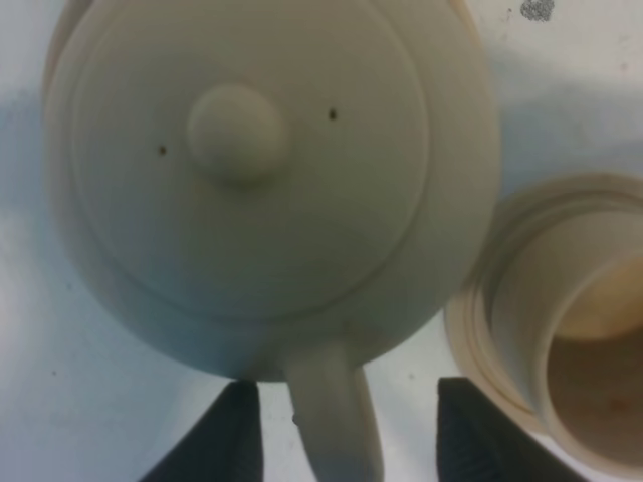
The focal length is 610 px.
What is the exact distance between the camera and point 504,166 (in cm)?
15.6

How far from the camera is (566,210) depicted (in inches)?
6.22

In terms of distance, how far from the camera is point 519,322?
0.146 m

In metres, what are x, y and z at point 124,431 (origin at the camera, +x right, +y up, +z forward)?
(-0.052, -0.051, 0.163)

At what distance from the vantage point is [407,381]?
165 millimetres

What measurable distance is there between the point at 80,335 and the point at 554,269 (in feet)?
0.393

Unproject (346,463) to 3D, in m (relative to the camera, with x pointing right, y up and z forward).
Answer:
(0.004, -0.039, 0.106)

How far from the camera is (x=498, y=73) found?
0.494 ft

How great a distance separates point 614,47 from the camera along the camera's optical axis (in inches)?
5.91

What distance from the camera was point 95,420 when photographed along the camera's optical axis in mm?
163

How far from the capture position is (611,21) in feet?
0.488

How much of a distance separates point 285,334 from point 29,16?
9.6 cm

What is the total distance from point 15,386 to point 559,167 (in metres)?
0.151

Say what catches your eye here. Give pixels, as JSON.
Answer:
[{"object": "loop handle", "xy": [337, 427]}, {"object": "brown teapot", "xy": [272, 171]}]

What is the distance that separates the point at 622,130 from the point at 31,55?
145 mm
